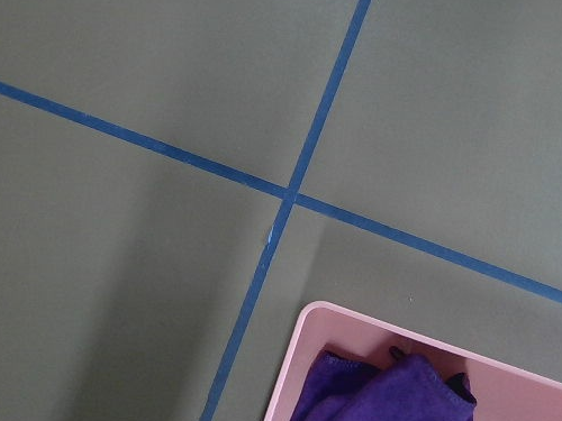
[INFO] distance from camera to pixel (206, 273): 0.44 meters
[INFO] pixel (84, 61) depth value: 0.46 meters
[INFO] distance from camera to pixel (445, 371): 0.43 meters
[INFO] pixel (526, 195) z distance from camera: 0.45 meters
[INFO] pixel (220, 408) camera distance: 0.44 meters
